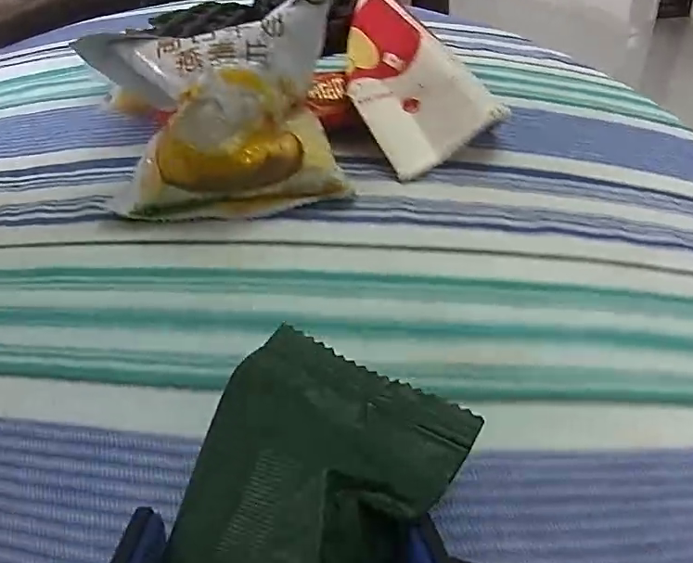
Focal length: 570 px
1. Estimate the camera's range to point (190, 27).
23.1 cm
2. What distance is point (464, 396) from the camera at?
15.5 cm
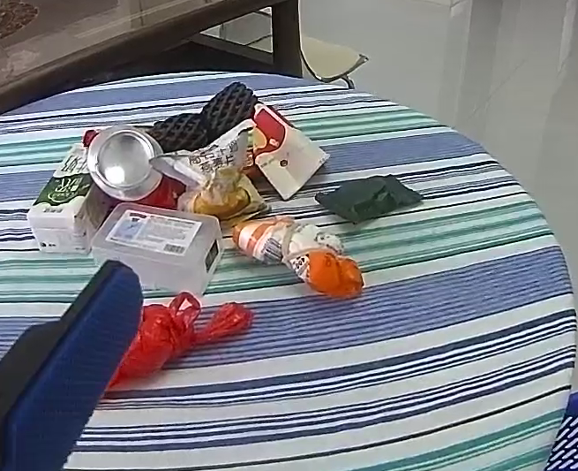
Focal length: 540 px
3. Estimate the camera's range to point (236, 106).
44.1 cm
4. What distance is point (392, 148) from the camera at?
49.5 cm
